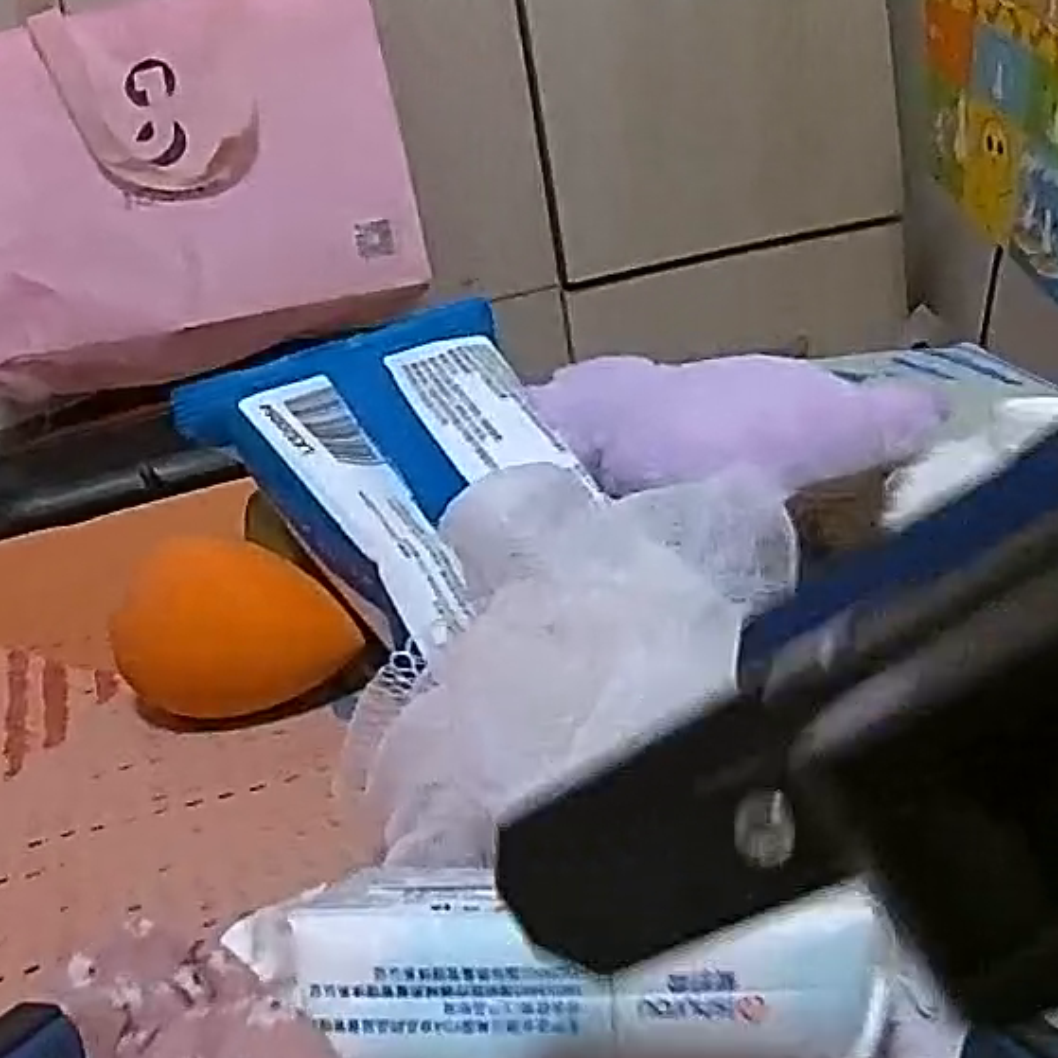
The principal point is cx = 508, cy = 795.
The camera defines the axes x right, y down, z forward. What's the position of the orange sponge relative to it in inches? -2.3, -0.5, 11.5
